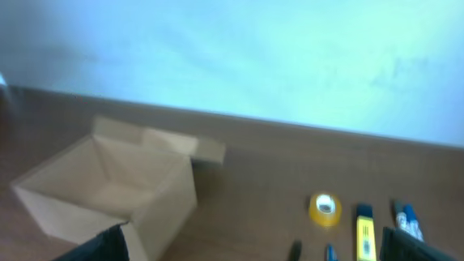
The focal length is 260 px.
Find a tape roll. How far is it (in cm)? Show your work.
Pixel: (325, 203)
Opposite edges: (325, 193), (325, 226)
Apparent size = 226 − 193 = 33 px
True size ≈ 5.9 cm
Depth = focal length × true size / apparent size = 260 × 5.9 / 33 = 46.5 cm
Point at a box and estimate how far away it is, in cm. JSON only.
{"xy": [116, 181], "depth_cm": 50.3}
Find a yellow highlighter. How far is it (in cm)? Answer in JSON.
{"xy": [366, 247], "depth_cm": 38.5}
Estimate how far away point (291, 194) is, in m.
0.492
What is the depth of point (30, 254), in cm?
38.1
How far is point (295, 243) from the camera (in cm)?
40.5
